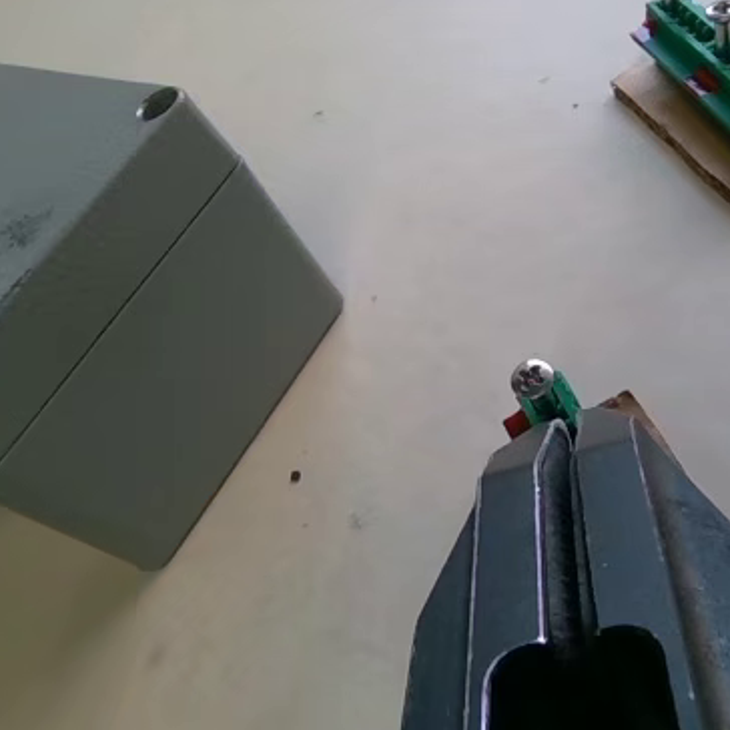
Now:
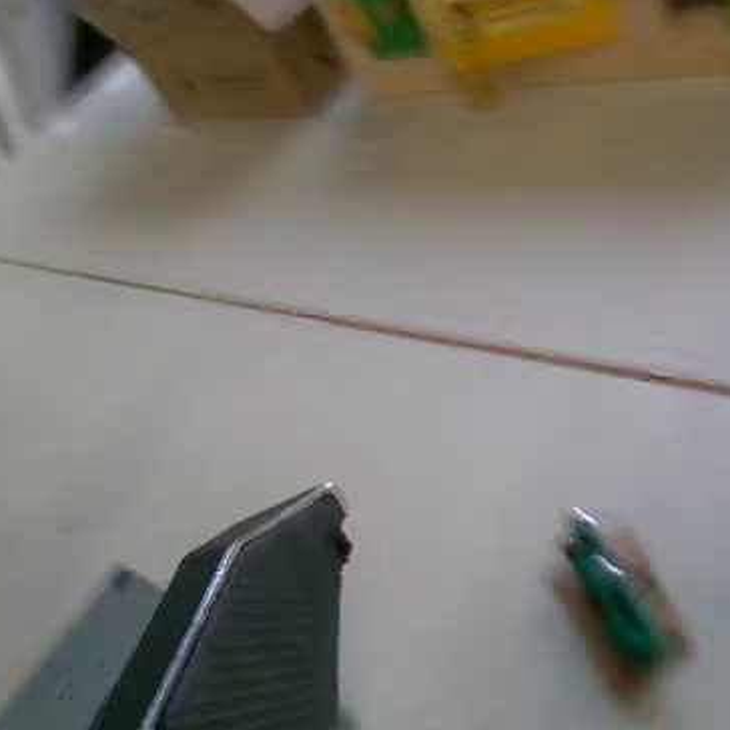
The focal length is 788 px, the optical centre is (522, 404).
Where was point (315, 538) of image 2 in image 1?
on the gripper
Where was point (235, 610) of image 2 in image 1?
on the gripper
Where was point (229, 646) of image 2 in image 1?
on the gripper
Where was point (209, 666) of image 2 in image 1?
on the gripper
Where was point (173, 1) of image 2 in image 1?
out of view
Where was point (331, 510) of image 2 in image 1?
on the gripper
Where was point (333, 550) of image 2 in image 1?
on the gripper
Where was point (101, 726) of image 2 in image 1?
on the gripper
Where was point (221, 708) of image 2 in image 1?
on the gripper
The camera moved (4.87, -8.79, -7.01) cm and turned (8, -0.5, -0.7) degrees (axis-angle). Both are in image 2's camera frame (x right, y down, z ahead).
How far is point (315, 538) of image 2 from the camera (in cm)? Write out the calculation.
In image 1: it moves with the camera, so can't triangulate
Depth by eye ~ 10.0 cm
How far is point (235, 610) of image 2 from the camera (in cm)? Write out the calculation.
In image 1: it moves with the camera, so can't triangulate
Depth by eye ~ 7.6 cm
